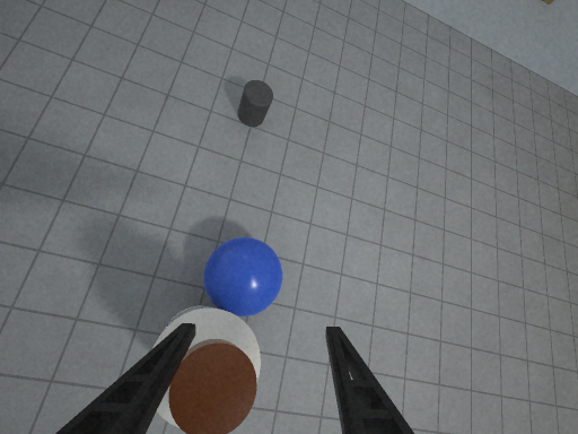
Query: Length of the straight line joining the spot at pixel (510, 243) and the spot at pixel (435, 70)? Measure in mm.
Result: 237 mm
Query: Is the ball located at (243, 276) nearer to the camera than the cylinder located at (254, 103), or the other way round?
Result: The ball
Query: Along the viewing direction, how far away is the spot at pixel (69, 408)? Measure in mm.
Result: 193 mm
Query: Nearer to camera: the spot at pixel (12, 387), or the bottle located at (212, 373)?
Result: The bottle located at (212, 373)
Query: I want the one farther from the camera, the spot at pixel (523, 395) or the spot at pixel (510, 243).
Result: The spot at pixel (510, 243)
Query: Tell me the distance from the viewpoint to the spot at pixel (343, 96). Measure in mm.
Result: 334 mm
